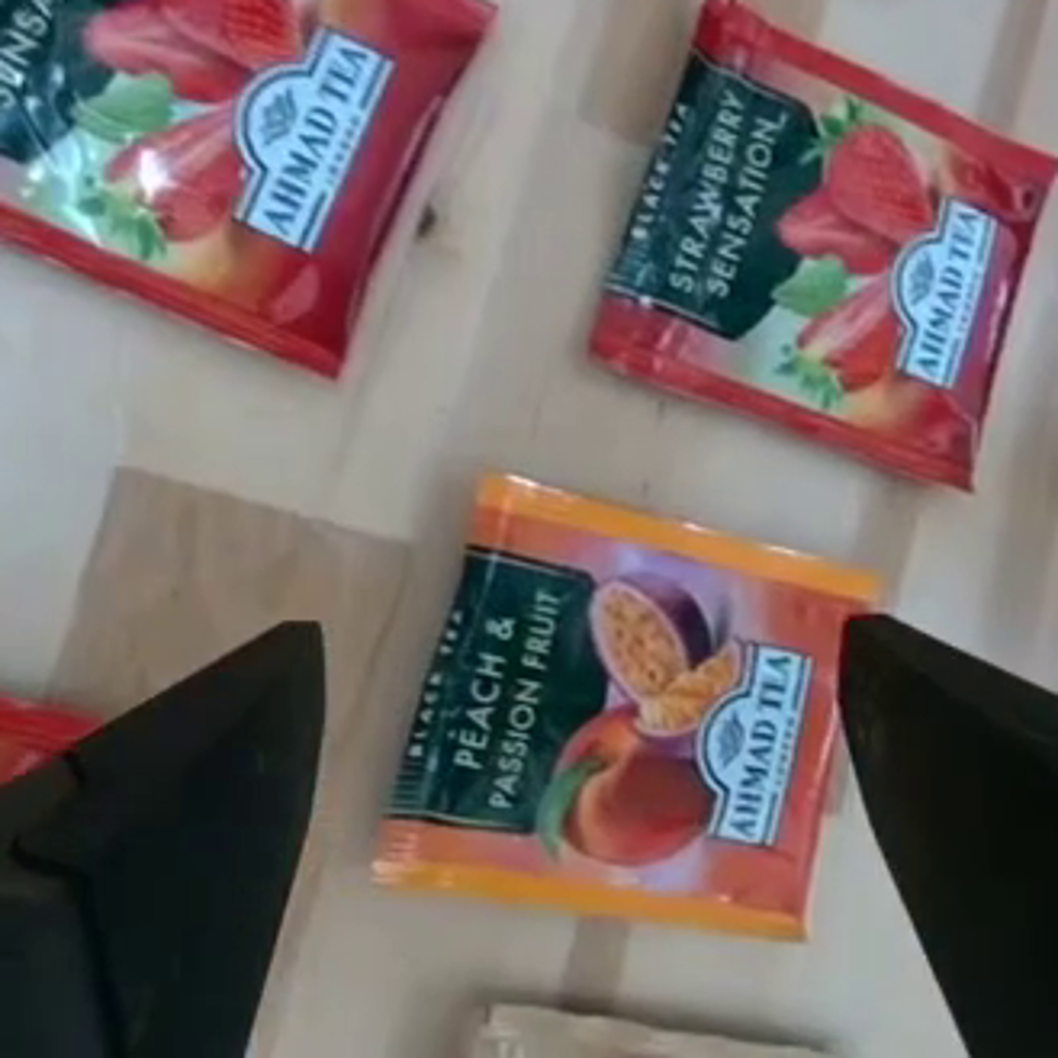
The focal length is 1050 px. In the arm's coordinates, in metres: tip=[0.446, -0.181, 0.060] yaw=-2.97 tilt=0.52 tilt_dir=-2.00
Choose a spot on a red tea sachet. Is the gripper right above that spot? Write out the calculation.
Red tea sachet: at (149, 82)
Spot straight below the gripper: (452, 638)
Gap right in the picture ≈ -0.047 m
Gap up in the picture ≈ 0.080 m
Picture right, in the arm's axes = (cos(yaw), sin(yaw)) = (cos(-2.97), sin(-2.97)) = (-0.985, -0.171)
Picture up, in the arm's axes = (-sin(yaw), cos(yaw)) = (0.171, -0.985)
Move = gap right * picture right + gap up * picture up = -0.047 * (-0.985, -0.171) + 0.080 * (0.171, -0.985) = (0.060, -0.071) m
Target = tip + move = (0.446, -0.181) + (0.060, -0.071) = (0.506, -0.252) m
Length of the move = sqrt(0.060^2 + (-0.071)^2) = 0.093 m
Lined up (within 0.02 m)? 0.093 >= 0.02, so no
